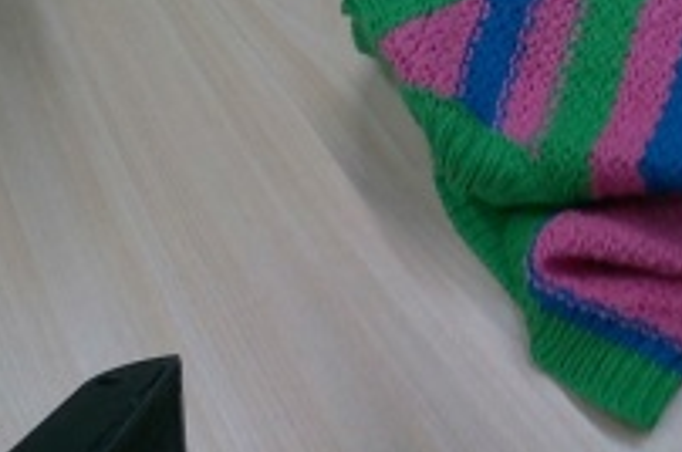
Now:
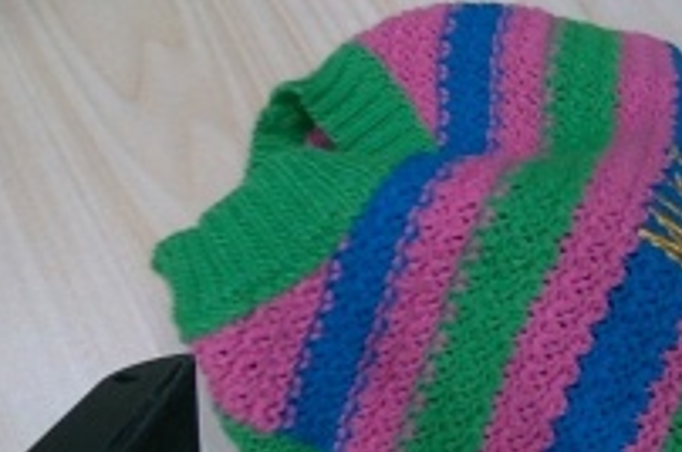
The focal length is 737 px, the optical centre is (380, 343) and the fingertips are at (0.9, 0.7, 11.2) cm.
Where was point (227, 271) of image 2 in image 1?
out of view
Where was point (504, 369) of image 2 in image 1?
[631, 37]
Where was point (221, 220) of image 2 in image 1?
out of view
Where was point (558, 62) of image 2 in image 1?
out of view
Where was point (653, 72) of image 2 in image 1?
out of view
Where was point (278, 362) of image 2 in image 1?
[451, 51]
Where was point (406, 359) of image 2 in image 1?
[549, 49]
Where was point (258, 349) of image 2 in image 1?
[436, 38]
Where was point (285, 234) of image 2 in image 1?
out of view
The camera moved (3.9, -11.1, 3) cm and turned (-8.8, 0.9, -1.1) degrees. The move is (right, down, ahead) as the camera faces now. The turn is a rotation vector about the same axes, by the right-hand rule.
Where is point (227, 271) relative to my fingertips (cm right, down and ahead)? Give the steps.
In image 1: out of view, so can't triangulate
Depth ≈ 15.3 cm
Right of the camera = (x - centre x) · depth / focal length = (227 - 380) · 15.3 / 737 = -3.2 cm
Down from the camera = (y - centre y) · depth / focal length = (271 - 343) · 15.3 / 737 = -1.5 cm
Offset = (right, down, depth) - fingertips = (-3.2, -1.5, 15.3) - (0.9, 0.7, 11.2) = (-4.1, -2.2, 4.1) cm
Between the fingers? no
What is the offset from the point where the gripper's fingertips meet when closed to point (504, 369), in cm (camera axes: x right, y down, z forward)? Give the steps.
In image 1: (631, 37)
Lens distortion: small
Corrected for the turn = (631, 37) rotated by (8.8, -0.9, 1.1) degrees = (645, -98)
Parallax in y = -98 - 369 = -467 px
Pixels from centre = -98 - 343 = -441 px
Depth = (focal length · move down - pixels from centre · move ahead) / parallax = (737 · (-11.1) - (-441) · 3) / (-467) = (-8180.7 - (-1323)) / (-467) = -6857.7 / (-467) = 14.7 cm
Right of the camera = (x - centre x) · depth / focal length = (504 - 380) · 14.7 / 737 = 2.5 cm
Down from the camera = (y - centre y) · depth / focal length = (369 - 343) · 14.7 / 737 = 0.5 cm
Offset = (right, down, depth) - fingertips = (2.5, 0.5, 14.7) - (0.9, 0.7, 11.2) = (1.6, -0.2, 3.5) cm
Between the fingers? no
